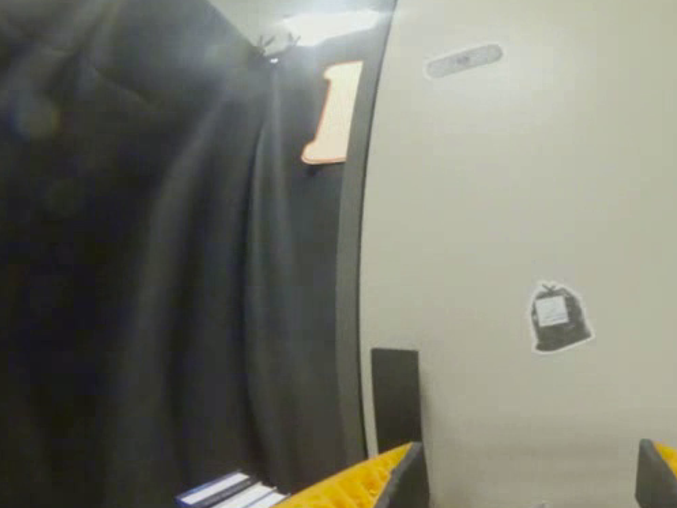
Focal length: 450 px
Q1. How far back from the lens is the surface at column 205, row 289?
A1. 97.4 cm

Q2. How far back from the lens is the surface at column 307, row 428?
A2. 90.3 cm

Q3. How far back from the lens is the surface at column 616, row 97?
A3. 24.4 cm

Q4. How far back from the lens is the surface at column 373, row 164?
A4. 30.8 cm

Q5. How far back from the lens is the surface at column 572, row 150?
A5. 25.2 cm

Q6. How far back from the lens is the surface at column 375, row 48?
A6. 32.6 cm

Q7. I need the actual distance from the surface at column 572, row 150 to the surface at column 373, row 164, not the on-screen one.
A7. 13.6 cm

